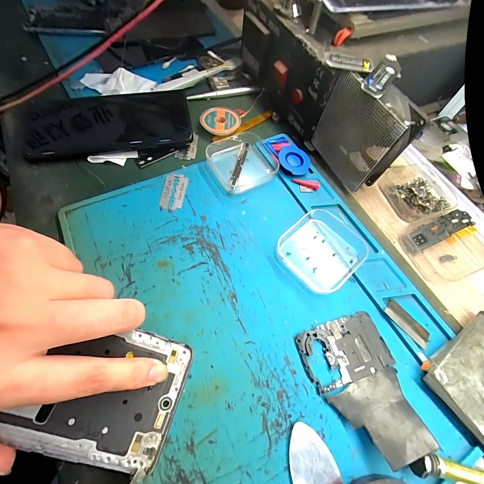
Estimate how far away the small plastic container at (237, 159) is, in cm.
26.2
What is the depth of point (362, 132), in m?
0.22
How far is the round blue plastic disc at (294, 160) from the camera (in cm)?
26.2
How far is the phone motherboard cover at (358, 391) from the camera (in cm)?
17.5
